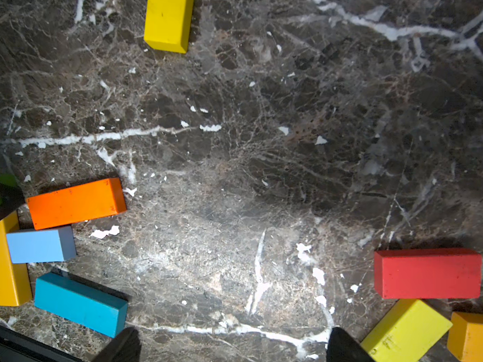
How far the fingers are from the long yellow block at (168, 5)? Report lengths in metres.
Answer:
0.200 m
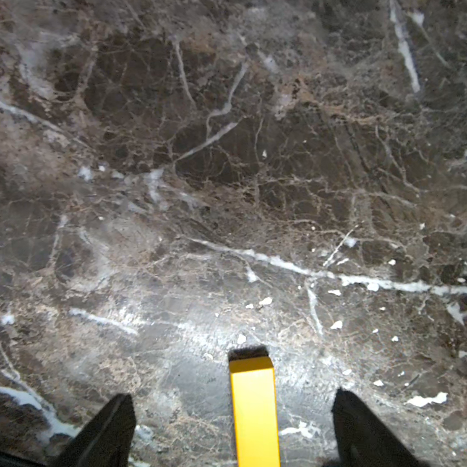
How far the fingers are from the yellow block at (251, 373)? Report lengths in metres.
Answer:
0.096 m
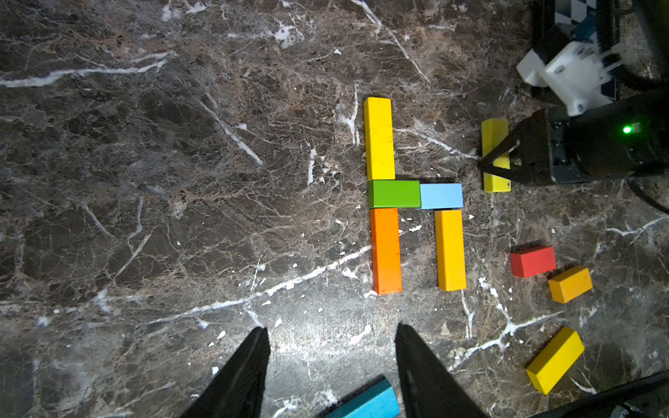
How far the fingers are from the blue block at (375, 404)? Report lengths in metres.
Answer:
0.218 m
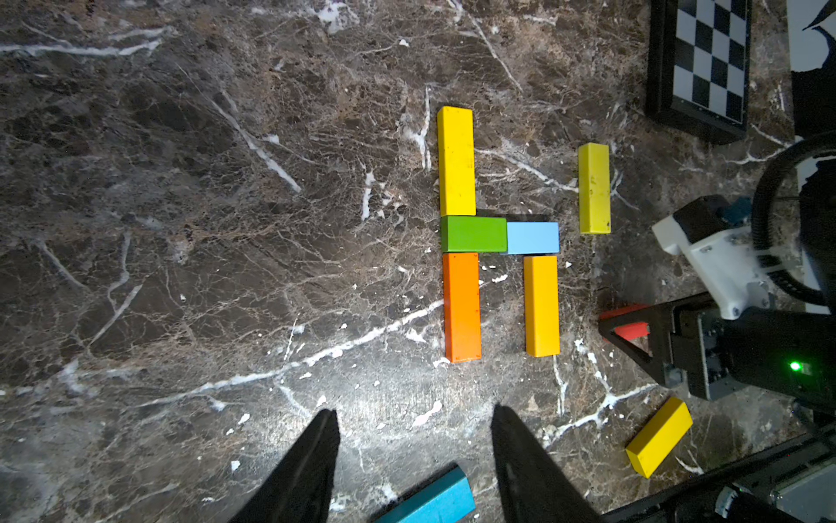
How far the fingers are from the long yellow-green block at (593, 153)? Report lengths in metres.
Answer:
0.326 m
